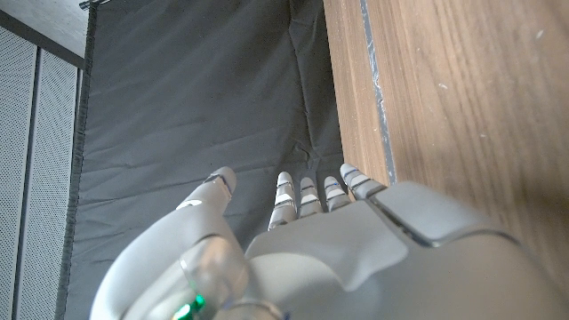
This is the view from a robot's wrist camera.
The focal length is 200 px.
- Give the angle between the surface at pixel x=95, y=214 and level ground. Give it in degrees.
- 88°
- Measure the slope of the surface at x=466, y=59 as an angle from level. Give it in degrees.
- 0°
